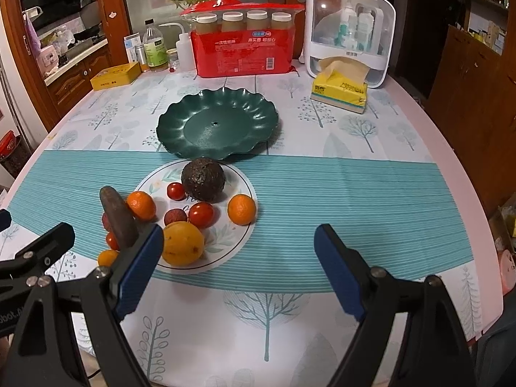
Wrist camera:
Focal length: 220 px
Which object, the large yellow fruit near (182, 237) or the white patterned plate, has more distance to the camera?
The white patterned plate
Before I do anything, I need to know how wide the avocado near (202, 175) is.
Approx. 6.0 cm
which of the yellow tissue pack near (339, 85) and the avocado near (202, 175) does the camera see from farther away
The yellow tissue pack
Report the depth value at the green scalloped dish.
Approx. 43.7 cm
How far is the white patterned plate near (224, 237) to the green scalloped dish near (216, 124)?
Approx. 23.8 cm
